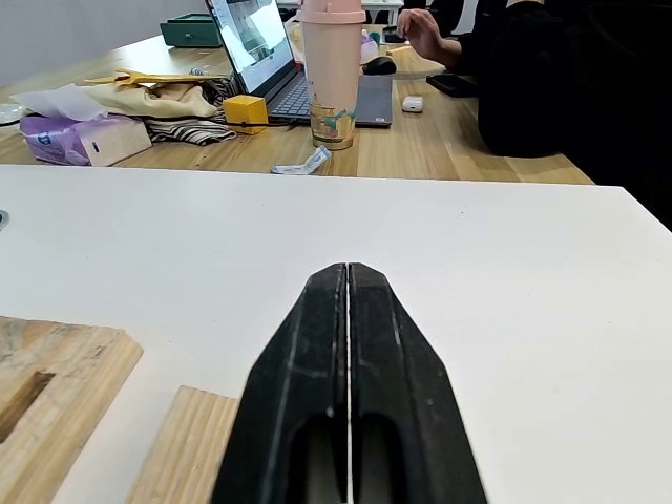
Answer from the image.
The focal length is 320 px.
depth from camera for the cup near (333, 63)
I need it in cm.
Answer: 41.3 cm
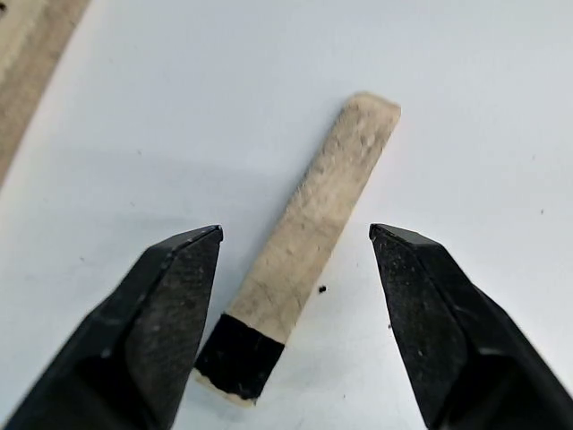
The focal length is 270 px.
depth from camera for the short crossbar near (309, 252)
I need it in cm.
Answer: 11.5 cm
